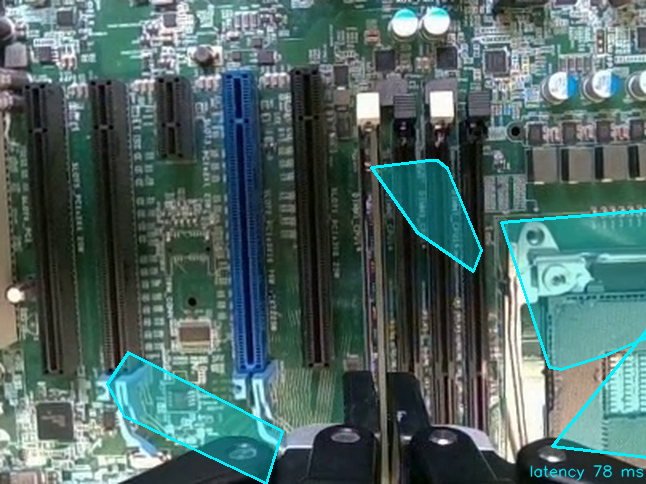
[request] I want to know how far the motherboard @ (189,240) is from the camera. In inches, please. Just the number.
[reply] 7.9
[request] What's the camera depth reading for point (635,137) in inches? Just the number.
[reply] 7.4
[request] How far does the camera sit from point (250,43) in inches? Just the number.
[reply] 7.6
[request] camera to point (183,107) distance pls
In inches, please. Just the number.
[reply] 7.5
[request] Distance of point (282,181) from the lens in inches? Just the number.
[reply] 7.7
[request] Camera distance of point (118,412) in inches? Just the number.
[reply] 7.4
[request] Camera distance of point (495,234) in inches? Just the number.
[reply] 7.6
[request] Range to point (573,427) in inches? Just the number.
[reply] 7.7
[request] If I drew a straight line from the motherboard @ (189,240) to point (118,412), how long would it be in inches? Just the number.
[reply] 2.2
